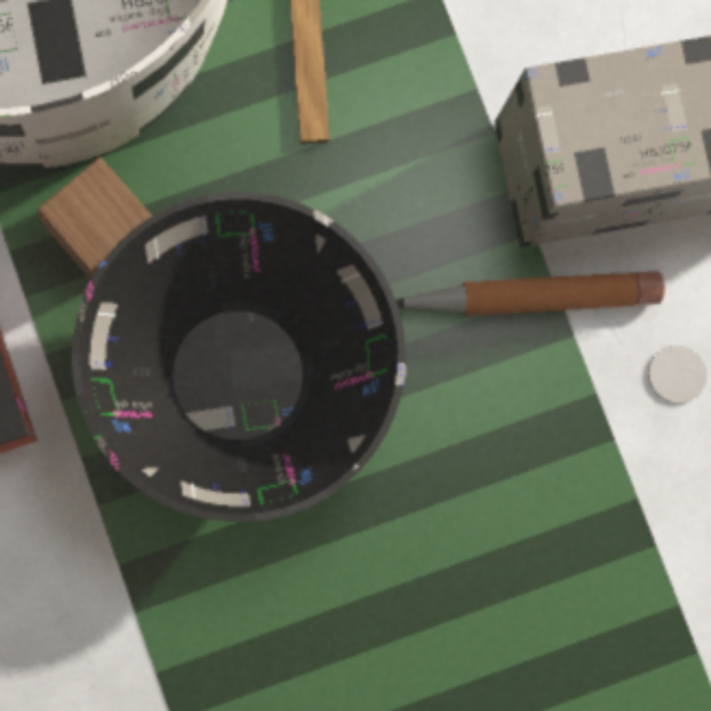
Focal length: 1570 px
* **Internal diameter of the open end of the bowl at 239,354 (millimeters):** 125
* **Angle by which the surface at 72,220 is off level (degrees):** 0
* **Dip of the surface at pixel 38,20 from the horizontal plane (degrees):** 0
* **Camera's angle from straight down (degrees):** 10
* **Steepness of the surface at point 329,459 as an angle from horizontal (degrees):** 59
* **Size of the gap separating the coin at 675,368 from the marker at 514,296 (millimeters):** 19
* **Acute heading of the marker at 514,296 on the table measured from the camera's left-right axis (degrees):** 4
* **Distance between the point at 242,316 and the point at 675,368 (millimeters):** 187
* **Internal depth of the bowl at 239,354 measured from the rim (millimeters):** 57
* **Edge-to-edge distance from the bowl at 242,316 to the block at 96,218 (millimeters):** 18
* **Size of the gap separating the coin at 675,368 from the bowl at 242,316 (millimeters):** 126
